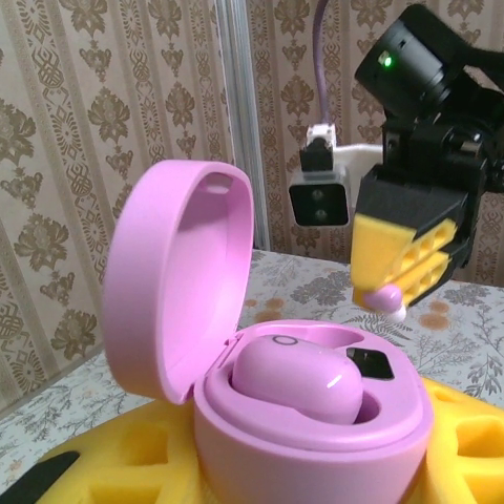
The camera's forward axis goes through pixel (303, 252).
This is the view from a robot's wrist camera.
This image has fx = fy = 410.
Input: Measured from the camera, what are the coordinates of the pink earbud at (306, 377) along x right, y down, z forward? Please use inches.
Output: (0.0, 0.8, 2.5)
